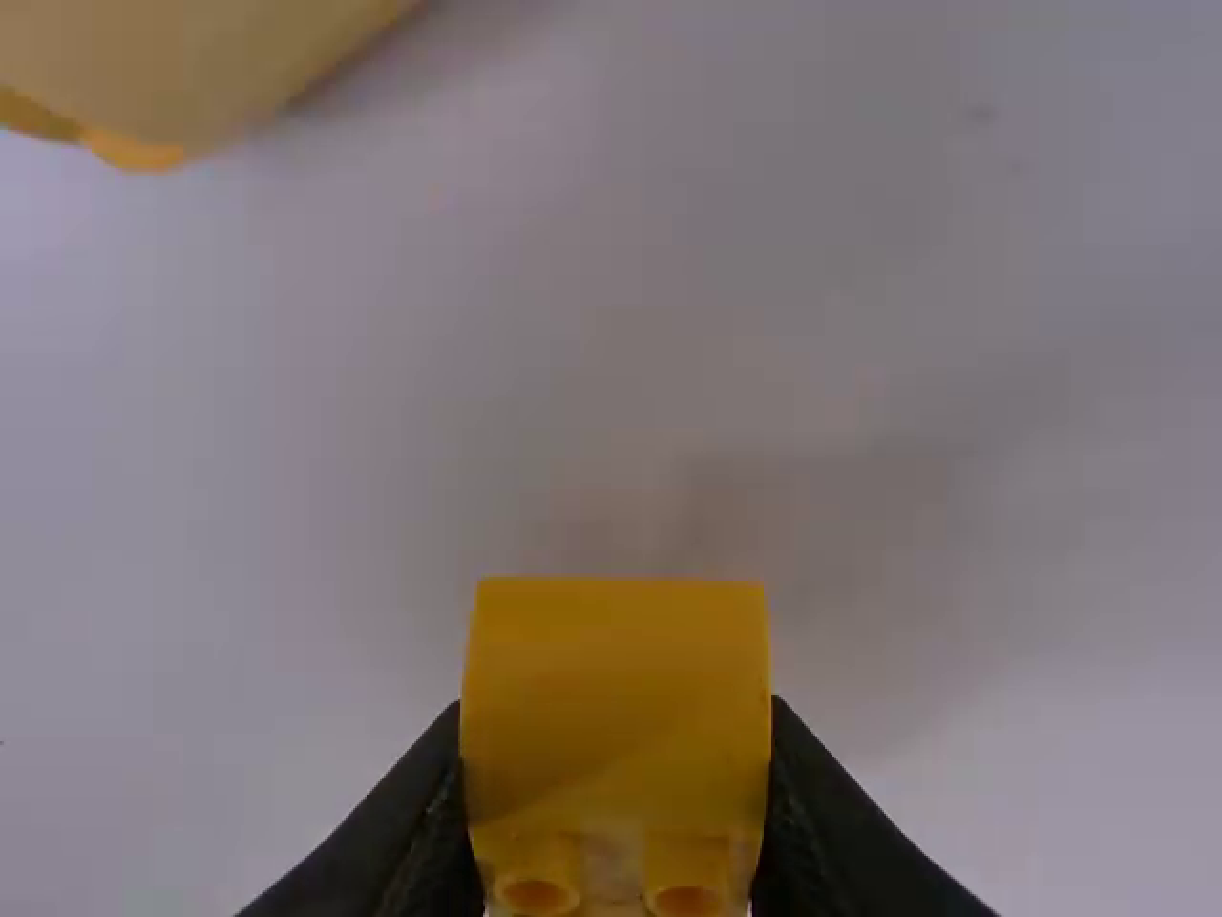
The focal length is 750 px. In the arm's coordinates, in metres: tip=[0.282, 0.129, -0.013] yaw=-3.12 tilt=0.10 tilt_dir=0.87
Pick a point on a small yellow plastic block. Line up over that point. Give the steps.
Small yellow plastic block: at (617, 667)
Where the gripper would land: (618, 741)
Offset right in the picture: about 0.000 m
Offset up in the picture: about 0.021 m
Picture right, in the arm's axes = (cos(yaw), sin(yaw)) = (cos(-3.12), sin(-3.12)) = (-1.000, -0.022)
Picture up, in the arm's axes = (-sin(yaw), cos(yaw)) = (0.022, -1.000)
Move = offset right * picture right + offset up * picture up = 0.000 * (-1.000, -0.022) + 0.021 * (0.022, -1.000) = (0.000, -0.021) m
Goal = tip + move = (0.282, 0.129) + (0.000, -0.021) = (0.282, 0.108) m
Length of the move = sqrt(0.000^2 + (-0.021)^2) = 0.021 m
Lined up to begin with (within 0.02 m)? 0.021 >= 0.02, so no
